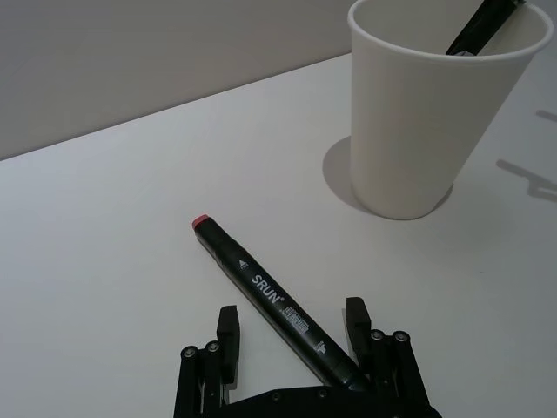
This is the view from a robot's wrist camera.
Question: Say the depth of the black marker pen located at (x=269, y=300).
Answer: It's roughly 17.1 centimetres from the lens.

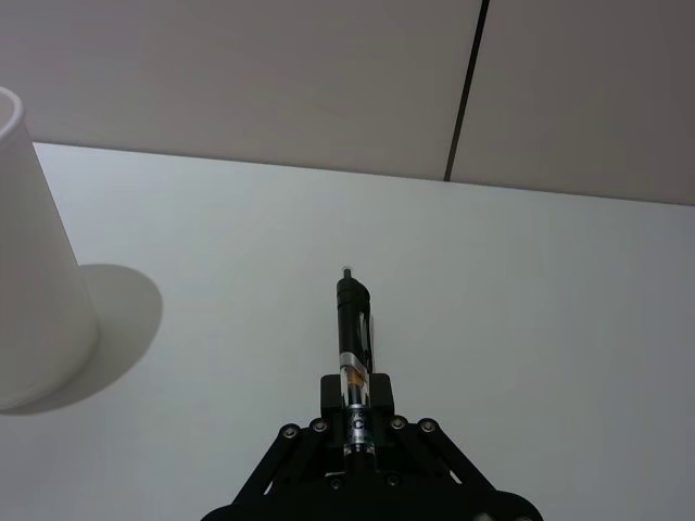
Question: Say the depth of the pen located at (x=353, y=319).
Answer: It's roughly 17.0 centimetres from the lens.

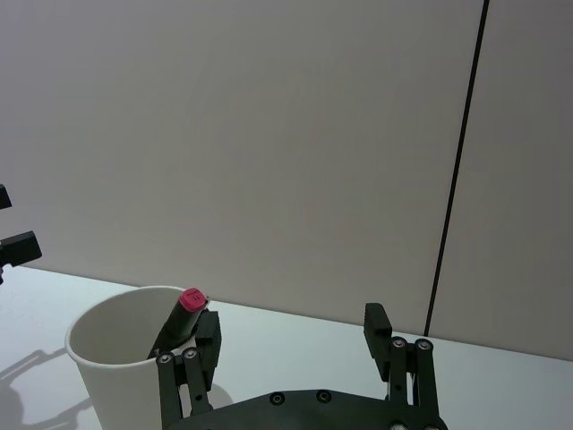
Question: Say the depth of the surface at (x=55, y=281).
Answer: It's roughly 48.9 centimetres from the lens.

